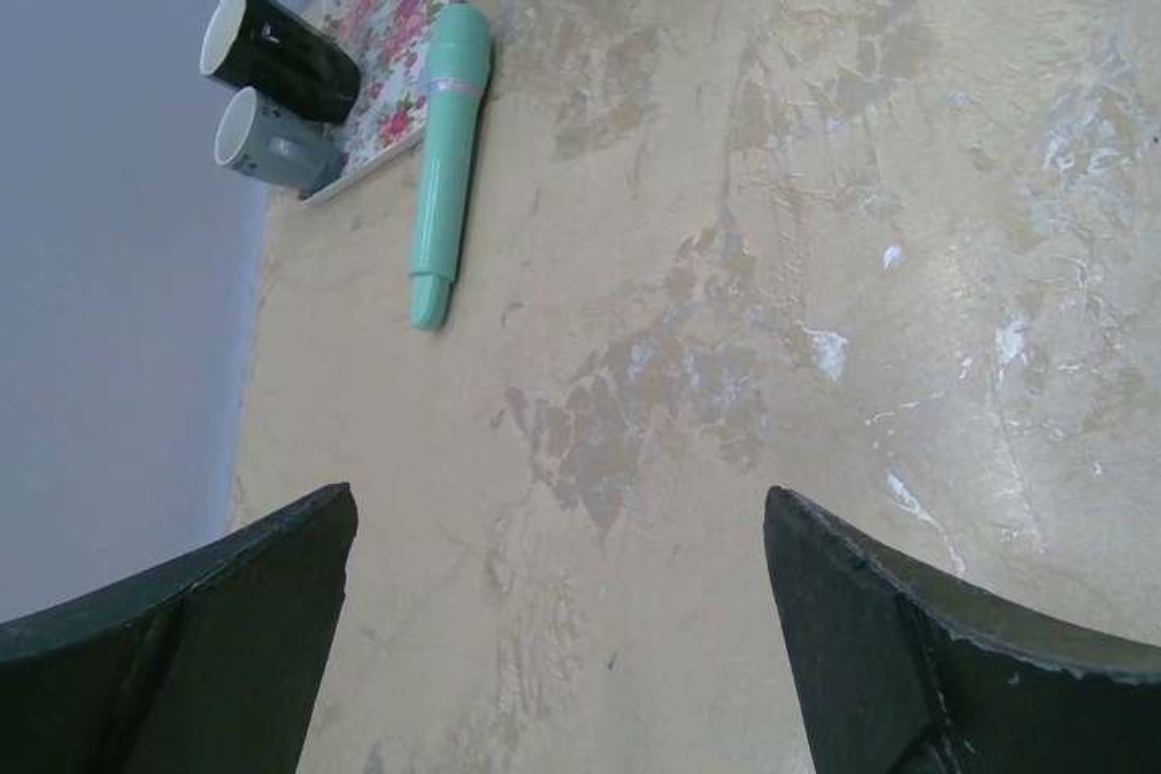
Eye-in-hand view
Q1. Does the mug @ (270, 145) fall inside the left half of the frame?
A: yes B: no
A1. A: yes

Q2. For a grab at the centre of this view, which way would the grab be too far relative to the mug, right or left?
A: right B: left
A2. A: right

